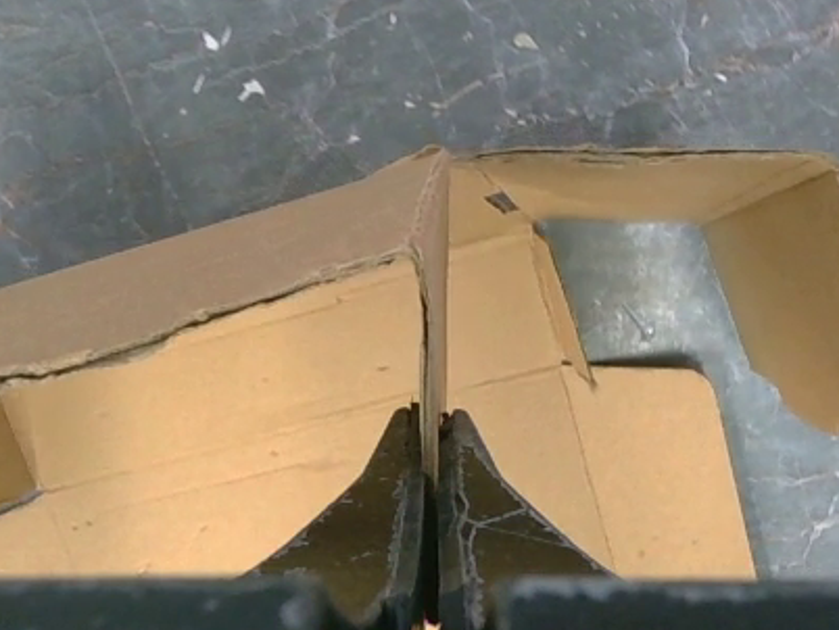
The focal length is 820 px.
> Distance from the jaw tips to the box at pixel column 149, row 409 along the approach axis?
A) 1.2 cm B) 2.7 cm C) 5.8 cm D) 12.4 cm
D
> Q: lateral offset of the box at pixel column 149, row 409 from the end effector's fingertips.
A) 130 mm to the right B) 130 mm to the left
B
